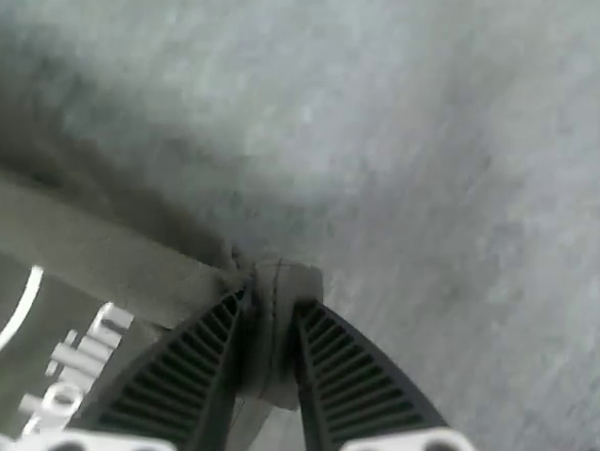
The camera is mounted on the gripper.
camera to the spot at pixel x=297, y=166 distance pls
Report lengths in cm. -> 20.0cm.
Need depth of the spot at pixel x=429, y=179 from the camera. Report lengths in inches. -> Maybe 8.4in.
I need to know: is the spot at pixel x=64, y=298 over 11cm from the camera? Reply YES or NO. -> YES
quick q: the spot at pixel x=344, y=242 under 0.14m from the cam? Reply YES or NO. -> NO
